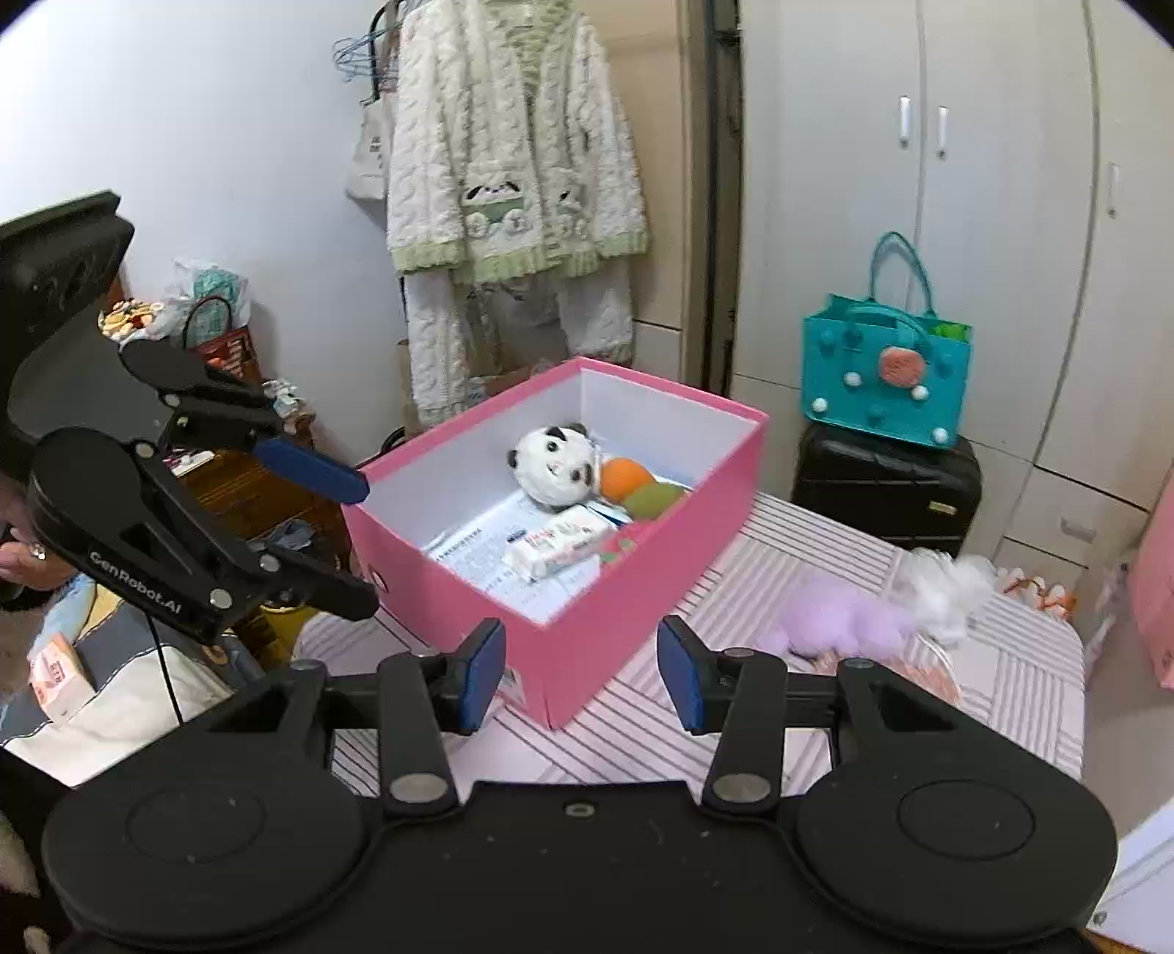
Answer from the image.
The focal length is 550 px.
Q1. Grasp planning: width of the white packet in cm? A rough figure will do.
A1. 4

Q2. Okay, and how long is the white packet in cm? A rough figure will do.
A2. 9

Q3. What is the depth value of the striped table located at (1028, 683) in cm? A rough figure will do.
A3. 32

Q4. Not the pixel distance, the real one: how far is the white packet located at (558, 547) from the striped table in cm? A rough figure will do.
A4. 42

